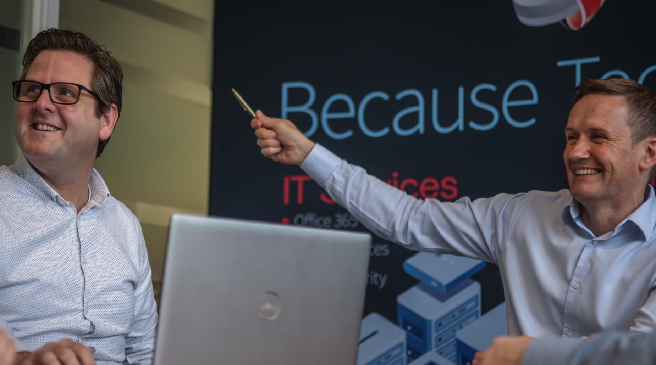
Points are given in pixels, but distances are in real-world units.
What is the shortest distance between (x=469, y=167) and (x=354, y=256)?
208 centimetres

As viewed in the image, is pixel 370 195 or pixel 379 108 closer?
pixel 370 195

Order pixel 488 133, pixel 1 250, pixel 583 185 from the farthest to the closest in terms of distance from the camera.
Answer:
1. pixel 488 133
2. pixel 583 185
3. pixel 1 250

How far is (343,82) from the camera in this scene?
370 centimetres

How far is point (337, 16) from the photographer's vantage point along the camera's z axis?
149 inches

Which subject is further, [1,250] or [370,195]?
[370,195]

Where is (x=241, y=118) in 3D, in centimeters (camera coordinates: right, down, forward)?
(-43, -32, 388)

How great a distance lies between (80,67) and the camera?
2316mm

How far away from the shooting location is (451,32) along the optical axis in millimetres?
3505

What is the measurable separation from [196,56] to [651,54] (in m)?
2.24

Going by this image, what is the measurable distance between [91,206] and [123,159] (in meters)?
1.62

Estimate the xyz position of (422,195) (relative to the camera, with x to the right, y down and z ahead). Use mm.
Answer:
(413, 55, 3438)

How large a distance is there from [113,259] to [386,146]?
162 centimetres

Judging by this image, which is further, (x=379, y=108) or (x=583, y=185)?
(x=379, y=108)

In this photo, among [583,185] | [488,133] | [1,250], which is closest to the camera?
[1,250]

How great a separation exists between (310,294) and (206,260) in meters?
0.20

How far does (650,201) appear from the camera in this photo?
7.93 ft

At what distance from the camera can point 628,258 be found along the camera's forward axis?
237cm

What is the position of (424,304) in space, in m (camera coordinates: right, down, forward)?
(0.41, 0.53, 3.40)

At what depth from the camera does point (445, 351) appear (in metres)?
3.35

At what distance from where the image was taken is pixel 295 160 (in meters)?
2.69

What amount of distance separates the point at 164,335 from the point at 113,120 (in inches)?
57.3

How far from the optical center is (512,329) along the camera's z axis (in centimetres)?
253
